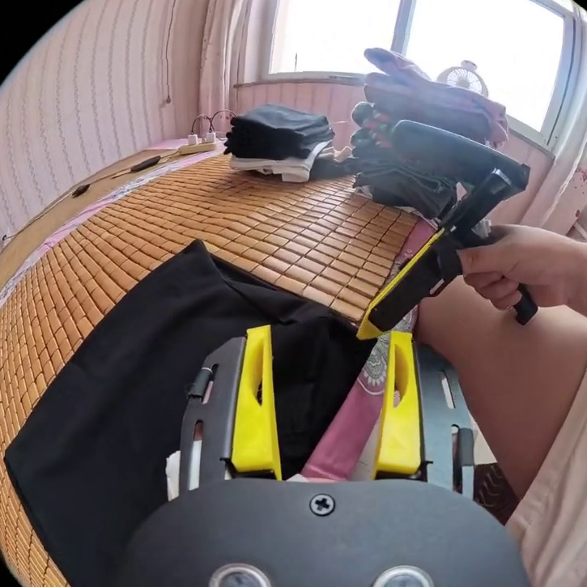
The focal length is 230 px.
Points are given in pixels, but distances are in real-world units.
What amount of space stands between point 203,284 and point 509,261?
1.001 ft

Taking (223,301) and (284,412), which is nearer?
(284,412)

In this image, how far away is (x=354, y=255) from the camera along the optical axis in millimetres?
325

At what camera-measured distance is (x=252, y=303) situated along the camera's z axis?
9.91 inches

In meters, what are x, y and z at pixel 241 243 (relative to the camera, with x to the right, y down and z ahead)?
(-0.077, -0.075, 0.335)

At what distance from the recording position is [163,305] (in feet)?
0.818

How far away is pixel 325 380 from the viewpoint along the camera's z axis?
20.3 centimetres

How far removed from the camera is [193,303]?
252mm

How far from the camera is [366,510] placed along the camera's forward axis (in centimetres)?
3.4

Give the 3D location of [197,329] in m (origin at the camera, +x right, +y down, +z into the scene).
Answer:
(-0.101, 0.035, 0.227)

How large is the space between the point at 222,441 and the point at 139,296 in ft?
0.883

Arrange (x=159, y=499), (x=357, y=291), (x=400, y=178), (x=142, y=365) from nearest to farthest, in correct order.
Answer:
(x=159, y=499)
(x=142, y=365)
(x=357, y=291)
(x=400, y=178)

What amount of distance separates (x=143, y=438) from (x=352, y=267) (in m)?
0.307

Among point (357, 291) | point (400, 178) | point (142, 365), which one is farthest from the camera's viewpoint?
point (400, 178)

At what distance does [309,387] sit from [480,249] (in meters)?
0.182

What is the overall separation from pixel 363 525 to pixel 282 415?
160 millimetres

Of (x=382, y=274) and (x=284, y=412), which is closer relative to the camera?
(x=284, y=412)

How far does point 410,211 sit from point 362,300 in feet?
1.028

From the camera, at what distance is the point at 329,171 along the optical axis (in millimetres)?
564

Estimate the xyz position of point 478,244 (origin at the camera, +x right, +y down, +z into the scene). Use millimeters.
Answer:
(130, -41, 128)

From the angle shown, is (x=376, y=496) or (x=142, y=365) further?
(x=142, y=365)

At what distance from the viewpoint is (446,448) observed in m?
0.048

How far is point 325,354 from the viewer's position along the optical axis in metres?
0.217
